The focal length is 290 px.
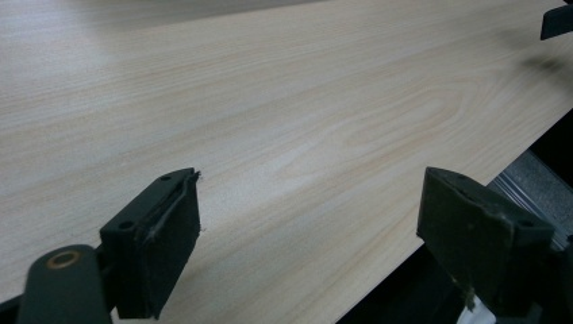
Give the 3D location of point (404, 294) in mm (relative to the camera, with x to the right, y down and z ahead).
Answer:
(53, 59, 130)

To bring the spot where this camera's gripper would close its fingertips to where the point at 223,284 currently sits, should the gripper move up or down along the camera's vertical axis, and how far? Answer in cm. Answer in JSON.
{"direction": "down", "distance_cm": 4.0}

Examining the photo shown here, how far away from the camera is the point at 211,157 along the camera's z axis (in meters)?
0.140

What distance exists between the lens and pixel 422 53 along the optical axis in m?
0.250

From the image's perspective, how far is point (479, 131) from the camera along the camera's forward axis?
0.214 m

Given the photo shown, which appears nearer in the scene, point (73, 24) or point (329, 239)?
point (329, 239)

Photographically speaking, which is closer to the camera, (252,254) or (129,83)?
(252,254)

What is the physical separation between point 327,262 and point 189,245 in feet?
0.214

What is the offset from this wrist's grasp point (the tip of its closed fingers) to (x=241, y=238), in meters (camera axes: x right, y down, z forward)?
(-0.029, 0.025, 0.011)

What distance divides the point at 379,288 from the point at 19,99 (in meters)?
0.180

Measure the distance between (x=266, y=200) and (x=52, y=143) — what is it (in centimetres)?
9.5

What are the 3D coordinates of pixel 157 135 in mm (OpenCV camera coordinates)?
(-61, -13, 139)

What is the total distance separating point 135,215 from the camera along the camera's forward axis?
0.067 metres

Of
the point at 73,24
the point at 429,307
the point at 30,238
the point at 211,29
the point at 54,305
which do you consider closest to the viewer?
the point at 54,305

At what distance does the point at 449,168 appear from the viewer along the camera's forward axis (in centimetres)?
18.4

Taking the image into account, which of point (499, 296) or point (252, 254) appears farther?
point (252, 254)

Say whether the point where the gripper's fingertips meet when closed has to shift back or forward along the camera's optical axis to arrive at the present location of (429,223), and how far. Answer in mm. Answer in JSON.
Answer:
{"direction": "back", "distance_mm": 26}

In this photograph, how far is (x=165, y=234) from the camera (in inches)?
2.82

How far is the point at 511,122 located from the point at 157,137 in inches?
10.27

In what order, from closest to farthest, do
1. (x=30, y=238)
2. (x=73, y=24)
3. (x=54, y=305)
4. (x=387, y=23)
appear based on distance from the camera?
(x=54, y=305) → (x=30, y=238) → (x=73, y=24) → (x=387, y=23)

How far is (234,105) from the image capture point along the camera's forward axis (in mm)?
161

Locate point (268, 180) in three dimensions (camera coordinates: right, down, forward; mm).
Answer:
(-9, 9, 143)

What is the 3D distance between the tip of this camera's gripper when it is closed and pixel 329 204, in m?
0.036

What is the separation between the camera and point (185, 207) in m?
0.085

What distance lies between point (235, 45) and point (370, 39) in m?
0.115

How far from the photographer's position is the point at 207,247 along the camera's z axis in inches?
4.66

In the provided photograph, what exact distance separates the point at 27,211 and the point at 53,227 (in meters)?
0.011
